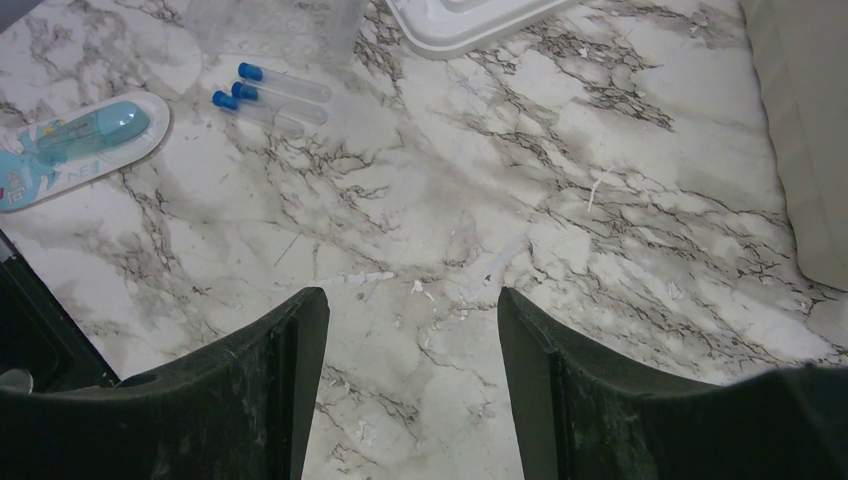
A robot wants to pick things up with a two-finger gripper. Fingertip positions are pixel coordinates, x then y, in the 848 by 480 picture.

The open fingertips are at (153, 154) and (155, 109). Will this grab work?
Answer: No

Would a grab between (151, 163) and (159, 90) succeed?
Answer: No

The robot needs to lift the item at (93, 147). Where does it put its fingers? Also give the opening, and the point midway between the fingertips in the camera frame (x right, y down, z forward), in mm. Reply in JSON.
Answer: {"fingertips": [[100, 172], [112, 98]], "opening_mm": 71, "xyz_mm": [-263, -89, 353]}

